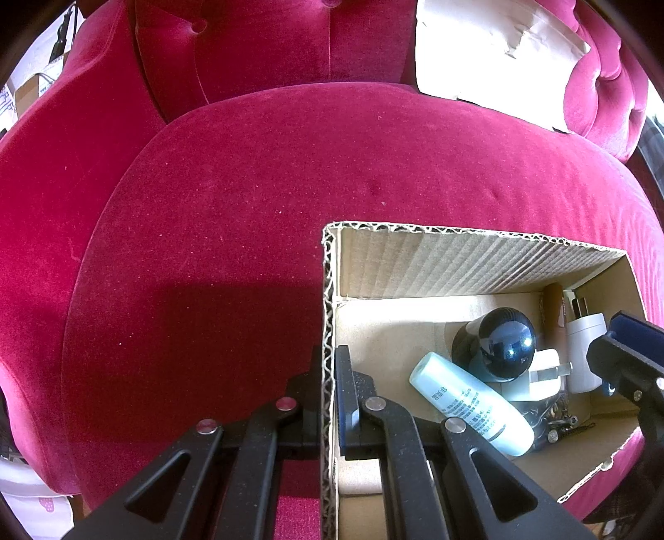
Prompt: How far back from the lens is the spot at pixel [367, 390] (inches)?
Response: 3.2

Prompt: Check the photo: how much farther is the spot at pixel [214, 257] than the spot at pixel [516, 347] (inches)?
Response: 3.0

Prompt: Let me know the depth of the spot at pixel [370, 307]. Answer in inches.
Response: 5.9

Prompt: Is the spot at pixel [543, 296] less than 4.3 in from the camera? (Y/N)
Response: N

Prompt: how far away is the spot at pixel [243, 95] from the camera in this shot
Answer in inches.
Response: 10.8

